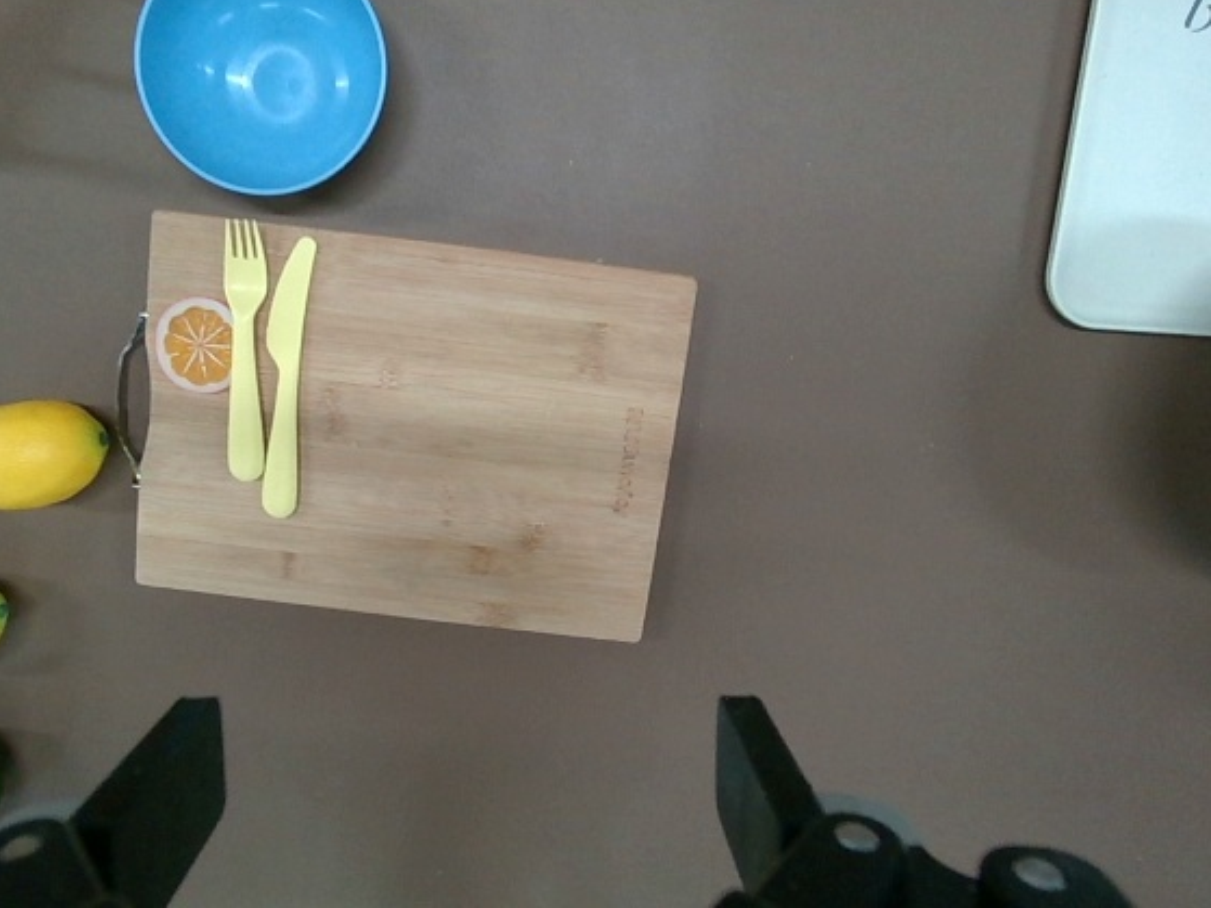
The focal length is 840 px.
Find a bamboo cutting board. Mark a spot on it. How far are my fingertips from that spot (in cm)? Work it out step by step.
Where the fingertips would meet: pixel (472, 714), depth ≈ 16.4 cm
Bamboo cutting board: pixel (490, 393), depth ≈ 51.5 cm
Ahead = object depth - fingertip depth = 51.5 - 16.4 = 35.1 cm
Right of the fingertips ≈ -1.0 cm
Down from the fingertips ≈ -6.4 cm
Straight-line distance = √(ahead² + right² + down²) = √(35.1² + (-1.0)² + (-6.4)²) = 35.7 cm
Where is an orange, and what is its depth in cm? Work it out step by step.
Pixel: (193, 343)
Edge pixels: (192, 297), (192, 391)
Size in the image = 391 - 297 = 94 px
Physical size ≈ 5.7 cm
Distance = focal length · physical size / size in the image = 840 · 5.7 / 94 = 50.9 cm
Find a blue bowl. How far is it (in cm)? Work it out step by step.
Pixel: (261, 57)
Edge pixels: (135, 62), (386, 62)
Size in the image = 386 - 135 = 251 px
Physical size ≈ 13.4 cm
Distance = focal length · physical size / size in the image = 840 · 13.4 / 251 = 44.8 cm
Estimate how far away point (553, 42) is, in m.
0.496
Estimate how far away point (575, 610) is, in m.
0.541
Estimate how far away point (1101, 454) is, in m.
0.540
